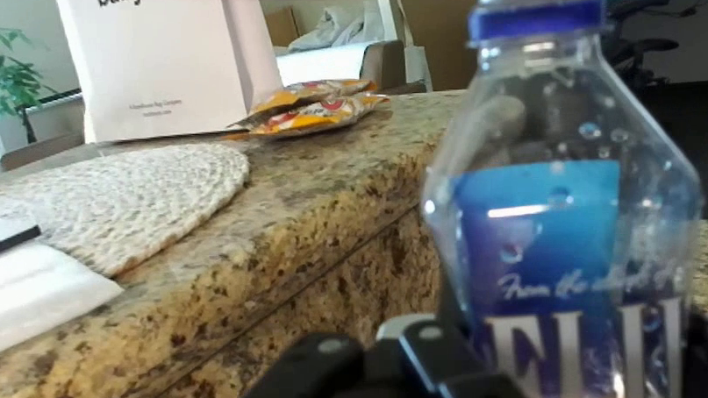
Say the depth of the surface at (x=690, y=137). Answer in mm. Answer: 2936
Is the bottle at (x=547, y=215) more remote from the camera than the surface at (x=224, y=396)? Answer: no
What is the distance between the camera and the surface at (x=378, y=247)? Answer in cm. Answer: 37.8
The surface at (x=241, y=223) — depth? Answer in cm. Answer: 34.8
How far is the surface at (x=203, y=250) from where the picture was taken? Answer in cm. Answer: 32.1
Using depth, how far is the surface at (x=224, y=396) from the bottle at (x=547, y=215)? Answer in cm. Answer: 22.3
